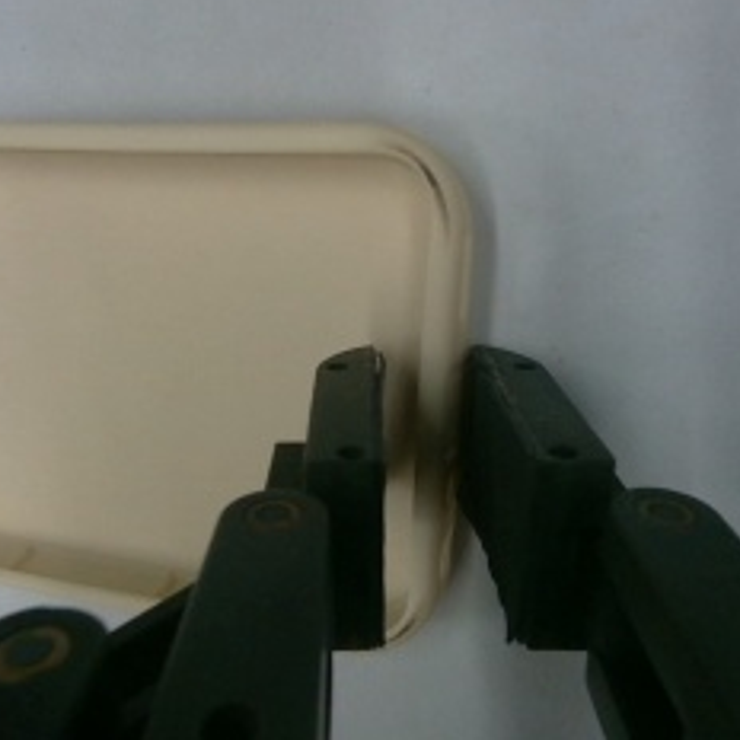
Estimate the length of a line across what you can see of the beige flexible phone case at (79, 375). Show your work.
Physical size ~ 8.3 cm
Opposite edges: (78, 589), (81, 130)
Size in pixels = sqrt((81 - 78)**2 + (589 - 130)**2) = 459 px
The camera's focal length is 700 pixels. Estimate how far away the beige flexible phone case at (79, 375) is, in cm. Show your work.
Distance from the camera = focal length * physical size / size in pixels = 700 * 8.3 / 459 = 12.7 cm
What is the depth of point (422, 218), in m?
0.104
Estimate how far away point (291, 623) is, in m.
0.053
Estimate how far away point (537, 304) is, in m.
0.103
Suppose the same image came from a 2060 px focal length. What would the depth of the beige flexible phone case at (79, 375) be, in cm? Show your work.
Distance from the camera = focal length * physical size / size in pixels = 2060 * 8.3 / 459 = 37.3 cm
